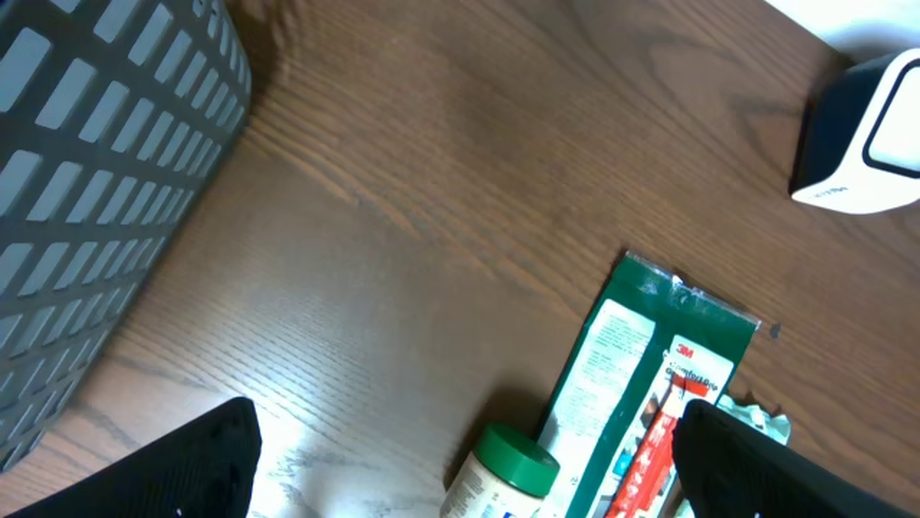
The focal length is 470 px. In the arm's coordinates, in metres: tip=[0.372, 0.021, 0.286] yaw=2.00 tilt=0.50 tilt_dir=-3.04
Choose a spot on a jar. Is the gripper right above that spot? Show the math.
Jar: pixel (502, 475)
Where the gripper would land: (398, 304)
Gap right in the picture ≈ 0.074 m
Gap up in the picture ≈ -0.120 m
Picture right, in the arm's axes = (cos(yaw), sin(yaw)) = (cos(2.00), sin(2.00)) = (-0.416, 0.909)
Picture up, in the arm's axes = (-sin(yaw), cos(yaw)) = (-0.909, -0.416)
Move = gap right · picture right + gap up · picture up = 0.074 · (-0.416, 0.909) + (-0.120) · (-0.909, -0.416) = (0.078, 0.117) m
Goal = tip + move = (0.372, 0.021) + (0.078, 0.117) = (0.450, 0.138) m
Length of the move = √(0.078² + 0.117²) = 0.141 m
Lined up (within 0.02 m)? 0.141 ≥ 0.02, so no
